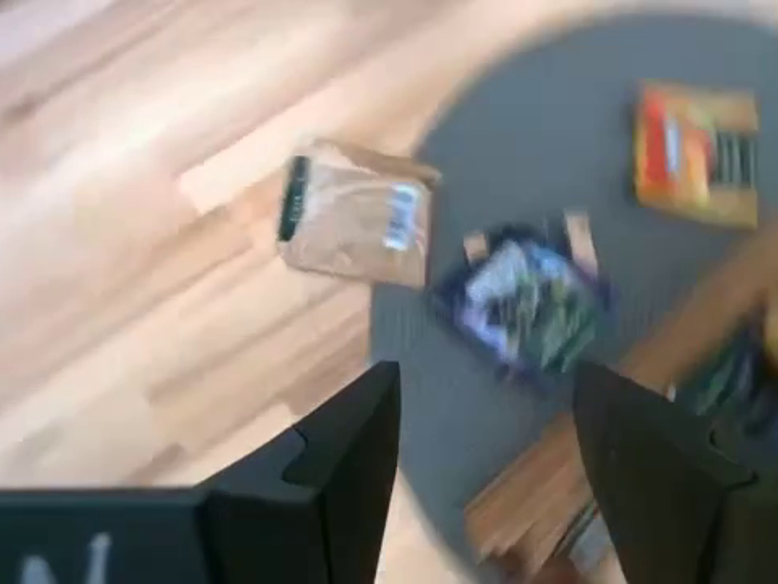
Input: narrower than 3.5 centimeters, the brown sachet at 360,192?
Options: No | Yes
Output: No
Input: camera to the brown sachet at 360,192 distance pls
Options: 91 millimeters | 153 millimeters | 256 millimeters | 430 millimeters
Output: 256 millimeters
